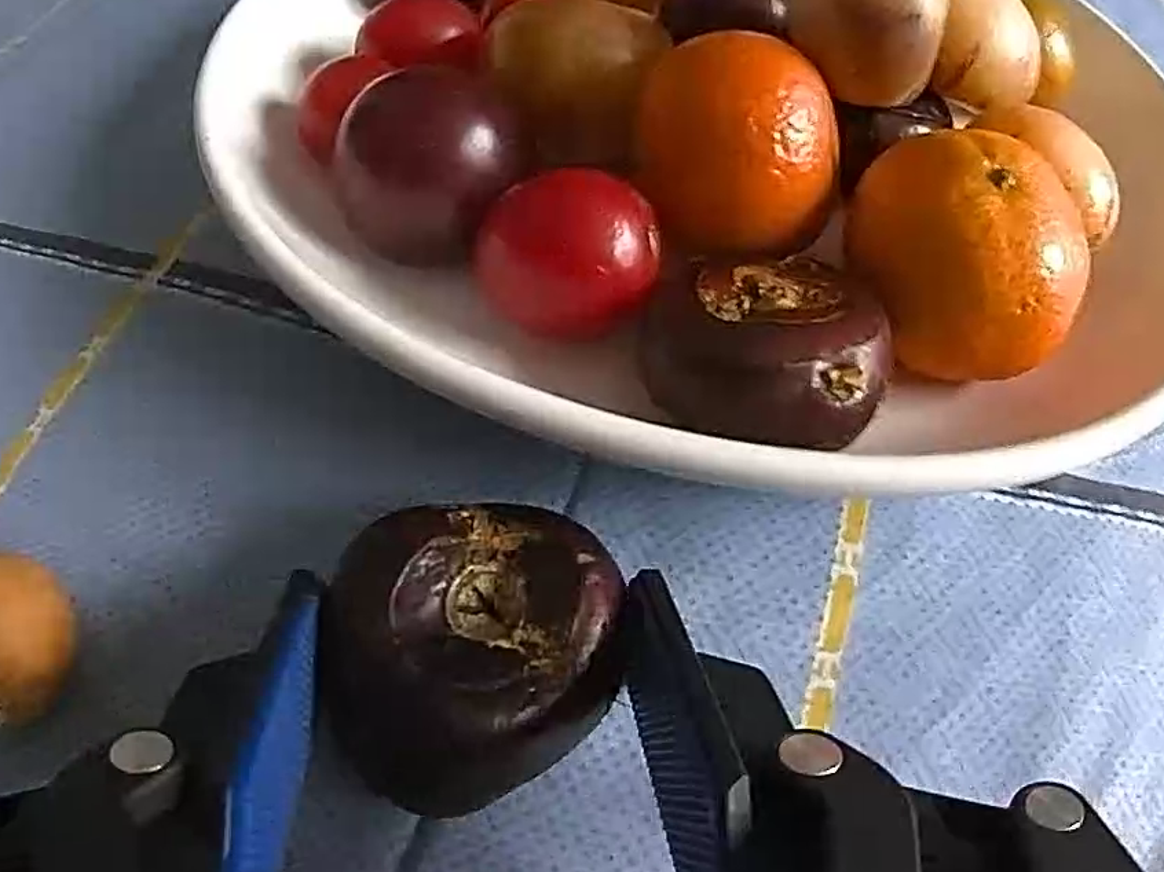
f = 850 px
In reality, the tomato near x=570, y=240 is 3 centimetres wide.
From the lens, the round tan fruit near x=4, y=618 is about 12 centimetres away.
